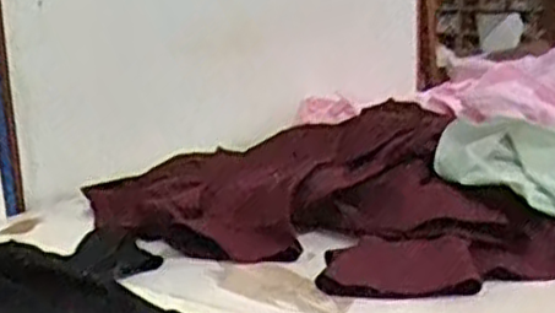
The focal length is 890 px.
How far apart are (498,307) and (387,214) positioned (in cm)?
30.0

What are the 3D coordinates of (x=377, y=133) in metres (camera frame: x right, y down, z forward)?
(0.152, -0.035, 1.338)

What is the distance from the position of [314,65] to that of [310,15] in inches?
4.57

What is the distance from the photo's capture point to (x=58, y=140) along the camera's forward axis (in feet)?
4.61

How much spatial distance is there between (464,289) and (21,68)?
2.467ft

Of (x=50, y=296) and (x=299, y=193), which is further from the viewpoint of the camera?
(x=299, y=193)

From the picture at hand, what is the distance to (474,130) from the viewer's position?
128.1 centimetres

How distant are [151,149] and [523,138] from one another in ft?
1.98

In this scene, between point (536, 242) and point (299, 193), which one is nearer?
point (536, 242)

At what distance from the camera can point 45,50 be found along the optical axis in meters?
1.37

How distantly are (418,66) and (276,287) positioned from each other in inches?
46.93

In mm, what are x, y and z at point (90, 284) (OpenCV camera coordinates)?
(-194, 132, 927)

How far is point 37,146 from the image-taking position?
4.560ft

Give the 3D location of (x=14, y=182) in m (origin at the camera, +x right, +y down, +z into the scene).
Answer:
(-0.402, 0.040, 1.377)

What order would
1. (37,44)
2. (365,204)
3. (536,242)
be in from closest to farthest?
(536,242)
(365,204)
(37,44)

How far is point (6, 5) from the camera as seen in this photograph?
4.319 feet

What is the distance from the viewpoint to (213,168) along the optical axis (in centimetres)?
135.5

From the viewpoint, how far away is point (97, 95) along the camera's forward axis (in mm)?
1423

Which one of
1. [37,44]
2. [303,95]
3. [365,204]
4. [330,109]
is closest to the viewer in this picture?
[365,204]

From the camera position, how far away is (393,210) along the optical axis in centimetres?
120.9

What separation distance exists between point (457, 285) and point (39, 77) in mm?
731

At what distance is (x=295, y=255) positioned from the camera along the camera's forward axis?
3.782ft

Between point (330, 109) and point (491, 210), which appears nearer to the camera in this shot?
point (491, 210)
